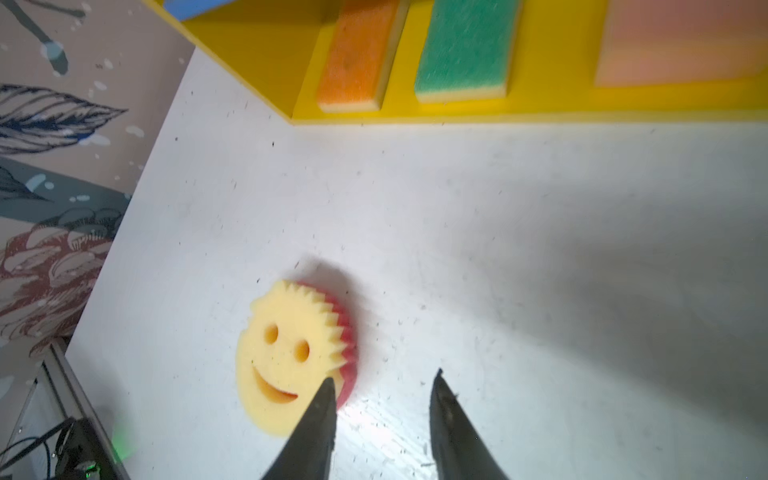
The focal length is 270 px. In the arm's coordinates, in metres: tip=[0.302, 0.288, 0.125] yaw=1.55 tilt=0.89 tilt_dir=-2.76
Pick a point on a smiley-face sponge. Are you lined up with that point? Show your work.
Smiley-face sponge: pixel (297, 347)
Going straight down, the gripper lands at: (449, 362)
Gap right in the image ≈ -0.107 m
Gap up in the image ≈ 0.009 m
Image right, in the arm's axes = (cos(yaw), sin(yaw)) = (cos(1.55), sin(1.55)) = (0.021, 1.000)
Image up, in the arm's axes = (-sin(yaw), cos(yaw)) = (-1.000, 0.021)
Move = gap right × image right + gap up × image up = -0.107 × (0.021, 1.000) + 0.009 × (-1.000, 0.021) = (-0.011, -0.107) m
Target = tip + move = (0.302, 0.288) + (-0.011, -0.107) = (0.291, 0.181) m
Distance to move = √((-0.011)² + (-0.107)²) = 0.108 m
Lined up (within 0.02 m)? 0.108 ≥ 0.02, so no
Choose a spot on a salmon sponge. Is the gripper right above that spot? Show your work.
Salmon sponge: pixel (369, 25)
Going straight down, the gripper lands at: (449, 362)
Gap right in the image ≈ -0.042 m
Gap up in the image ≈ 0.276 m
Image right, in the arm's axes = (cos(yaw), sin(yaw)) = (cos(1.55), sin(1.55)) = (0.021, 1.000)
Image up, in the arm's axes = (-sin(yaw), cos(yaw)) = (-1.000, 0.021)
Move = gap right × image right + gap up × image up = -0.042 × (0.021, 1.000) + 0.276 × (-1.000, 0.021) = (-0.277, -0.036) m
Target = tip + move = (0.302, 0.288) + (-0.277, -0.036) = (0.025, 0.252) m
Distance to move = √((-0.277)² + (-0.036)²) = 0.279 m
Lined up (within 0.02 m)? 0.279 ≥ 0.02, so no
